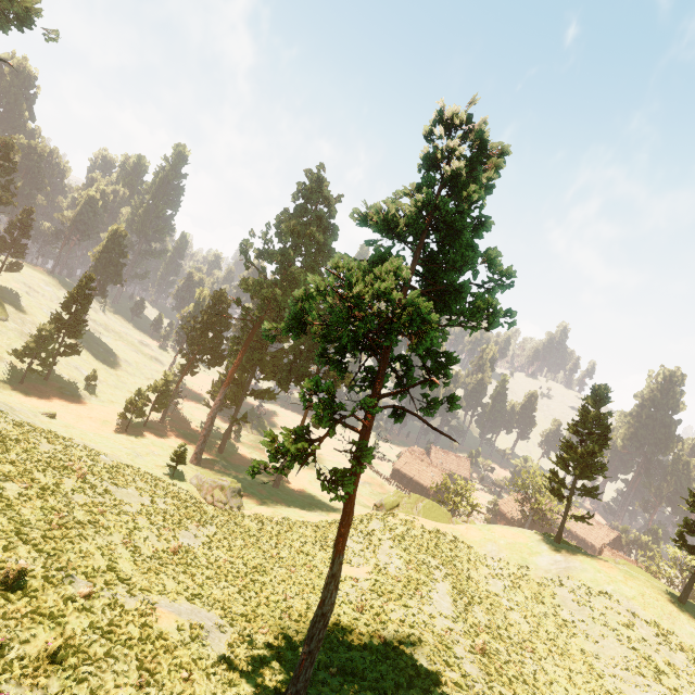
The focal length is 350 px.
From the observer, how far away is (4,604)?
33.5 ft

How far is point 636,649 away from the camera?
77.0 ft

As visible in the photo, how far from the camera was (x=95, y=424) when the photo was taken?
149ft

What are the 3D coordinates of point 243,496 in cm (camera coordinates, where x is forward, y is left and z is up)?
(4047, 1208, -1739)

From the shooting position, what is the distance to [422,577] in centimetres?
2636

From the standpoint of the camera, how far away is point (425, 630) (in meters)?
19.0

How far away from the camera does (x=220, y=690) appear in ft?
39.3

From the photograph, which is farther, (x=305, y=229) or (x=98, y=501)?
(x=305, y=229)

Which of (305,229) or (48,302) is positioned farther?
(48,302)

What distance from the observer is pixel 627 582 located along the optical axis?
1149 inches

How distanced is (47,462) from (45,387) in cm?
3622

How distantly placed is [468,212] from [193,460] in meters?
45.1

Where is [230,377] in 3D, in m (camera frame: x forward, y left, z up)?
(47.12, 15.83, -4.05)

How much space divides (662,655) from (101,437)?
5441 centimetres

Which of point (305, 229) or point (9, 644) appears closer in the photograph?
point (9, 644)

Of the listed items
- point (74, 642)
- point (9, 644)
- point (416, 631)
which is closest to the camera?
point (9, 644)

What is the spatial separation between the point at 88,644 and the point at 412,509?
3247cm

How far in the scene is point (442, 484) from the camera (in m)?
59.2

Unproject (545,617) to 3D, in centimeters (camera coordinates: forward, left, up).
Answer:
(2619, -1494, -2034)

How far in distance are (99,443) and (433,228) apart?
42.7 m

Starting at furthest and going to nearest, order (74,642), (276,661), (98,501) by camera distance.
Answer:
(98,501)
(276,661)
(74,642)

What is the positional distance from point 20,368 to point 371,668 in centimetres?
5804

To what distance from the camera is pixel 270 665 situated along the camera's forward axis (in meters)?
14.5
